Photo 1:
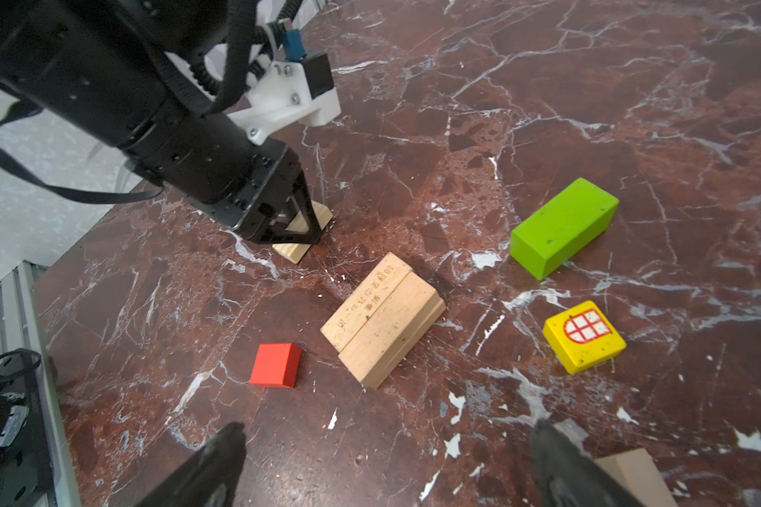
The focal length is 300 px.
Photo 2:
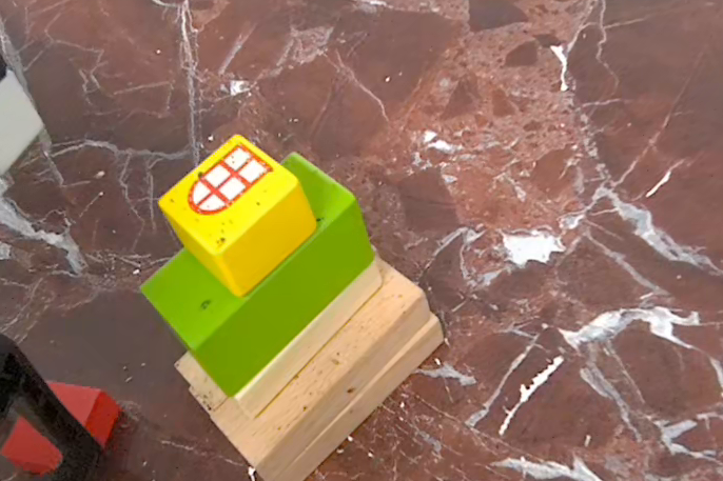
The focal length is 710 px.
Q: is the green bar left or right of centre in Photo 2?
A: left
